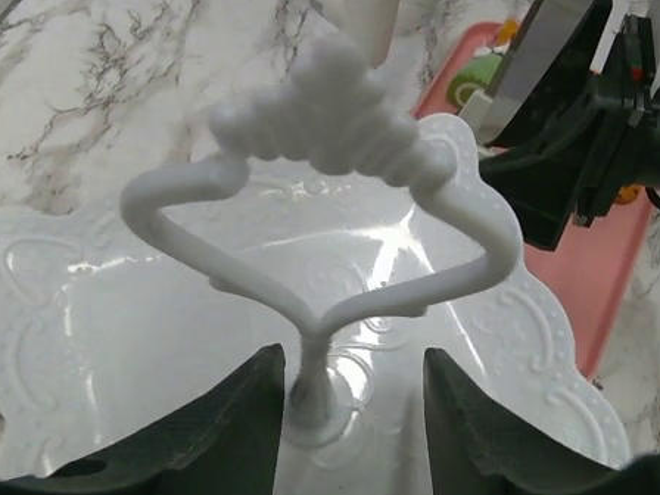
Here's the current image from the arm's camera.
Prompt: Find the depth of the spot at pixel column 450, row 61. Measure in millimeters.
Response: Maybe 530 mm.

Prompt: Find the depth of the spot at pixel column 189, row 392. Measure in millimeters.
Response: Maybe 149 mm.

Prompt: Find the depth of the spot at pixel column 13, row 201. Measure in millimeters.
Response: Maybe 454 mm.

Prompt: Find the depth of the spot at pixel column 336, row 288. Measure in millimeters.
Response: Maybe 162 mm.

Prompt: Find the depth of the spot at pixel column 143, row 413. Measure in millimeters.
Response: Maybe 145 mm.

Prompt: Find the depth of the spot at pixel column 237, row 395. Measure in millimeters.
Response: Maybe 109 mm.

